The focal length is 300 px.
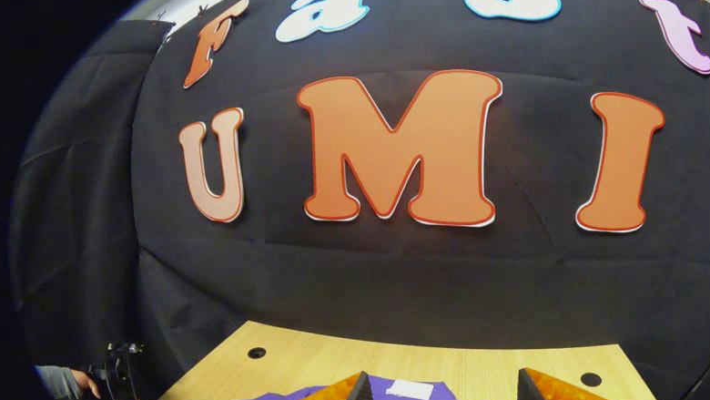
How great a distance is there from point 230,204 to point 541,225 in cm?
66.0

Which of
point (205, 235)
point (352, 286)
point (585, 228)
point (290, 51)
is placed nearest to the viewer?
point (585, 228)

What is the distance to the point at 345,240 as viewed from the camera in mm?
583

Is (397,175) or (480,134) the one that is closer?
(480,134)

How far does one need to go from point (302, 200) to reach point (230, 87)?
14.20 inches

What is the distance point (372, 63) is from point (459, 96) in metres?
0.17

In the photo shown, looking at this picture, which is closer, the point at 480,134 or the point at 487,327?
the point at 480,134

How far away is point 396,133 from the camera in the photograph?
0.48m

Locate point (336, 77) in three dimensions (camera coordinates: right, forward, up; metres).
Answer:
(-0.048, 0.496, 0.252)

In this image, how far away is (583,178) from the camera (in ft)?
1.27

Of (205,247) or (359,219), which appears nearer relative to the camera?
(359,219)

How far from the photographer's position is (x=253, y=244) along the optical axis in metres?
0.68

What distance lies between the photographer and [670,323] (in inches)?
13.35

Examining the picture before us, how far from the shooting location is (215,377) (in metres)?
0.55

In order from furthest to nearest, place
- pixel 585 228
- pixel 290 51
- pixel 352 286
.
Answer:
pixel 352 286
pixel 290 51
pixel 585 228

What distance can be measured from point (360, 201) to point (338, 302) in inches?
11.37

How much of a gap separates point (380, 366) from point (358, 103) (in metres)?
0.62

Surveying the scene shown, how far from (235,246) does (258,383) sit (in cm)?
37.5

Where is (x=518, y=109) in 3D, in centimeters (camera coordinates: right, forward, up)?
(24.4, 40.1, 17.7)

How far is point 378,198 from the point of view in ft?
1.73

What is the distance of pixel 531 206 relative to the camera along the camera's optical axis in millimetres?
435

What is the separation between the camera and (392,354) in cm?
62.0

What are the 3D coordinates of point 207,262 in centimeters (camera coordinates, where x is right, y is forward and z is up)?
(-44.3, 76.7, -17.5)
